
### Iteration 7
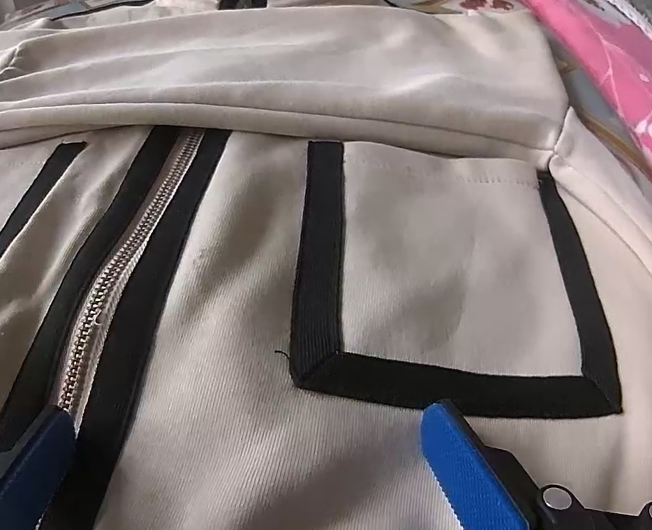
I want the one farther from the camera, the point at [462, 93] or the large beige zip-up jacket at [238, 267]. the point at [462, 93]

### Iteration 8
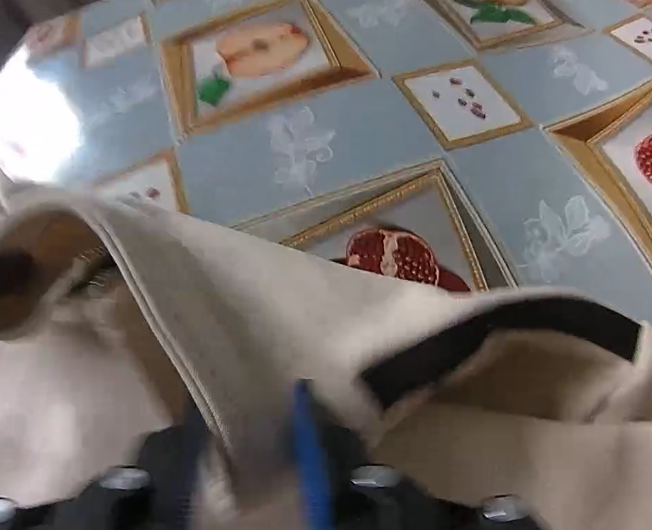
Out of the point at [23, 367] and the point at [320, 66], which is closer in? the point at [23, 367]
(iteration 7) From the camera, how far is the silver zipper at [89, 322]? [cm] around 11.9 cm
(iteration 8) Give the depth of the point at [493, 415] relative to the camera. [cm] around 14.0 cm
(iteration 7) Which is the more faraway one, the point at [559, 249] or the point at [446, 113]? the point at [446, 113]
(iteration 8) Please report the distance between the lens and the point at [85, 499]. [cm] around 6.2 cm
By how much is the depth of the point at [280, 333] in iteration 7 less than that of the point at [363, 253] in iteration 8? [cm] 7.5 cm
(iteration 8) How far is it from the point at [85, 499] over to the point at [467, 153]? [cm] around 23.0 cm
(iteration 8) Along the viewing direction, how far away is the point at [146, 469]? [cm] around 7.7 cm
